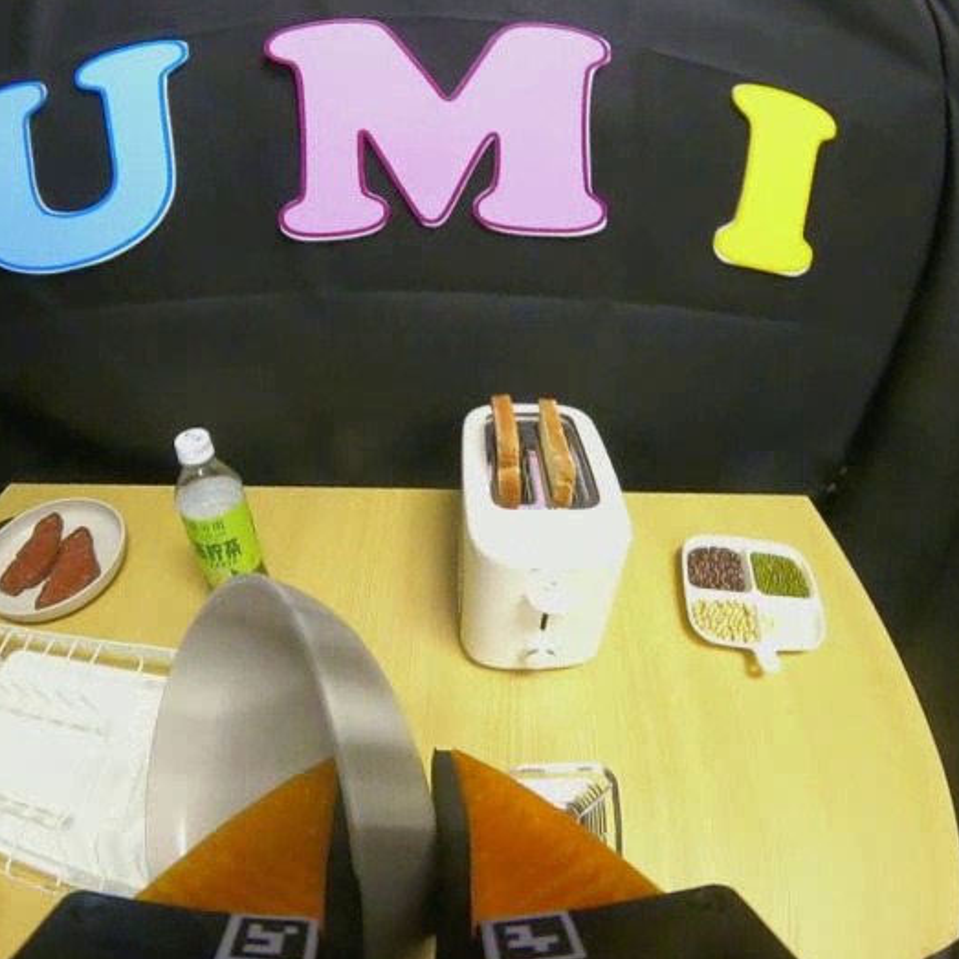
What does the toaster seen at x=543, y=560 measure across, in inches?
~4.7 inches.

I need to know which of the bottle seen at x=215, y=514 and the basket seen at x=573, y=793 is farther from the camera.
The bottle.

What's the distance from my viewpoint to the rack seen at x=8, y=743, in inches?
~15.9 inches.

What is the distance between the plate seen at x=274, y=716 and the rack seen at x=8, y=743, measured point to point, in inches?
~14.7 inches.

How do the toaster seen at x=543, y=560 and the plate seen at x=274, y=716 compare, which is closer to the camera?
The plate.

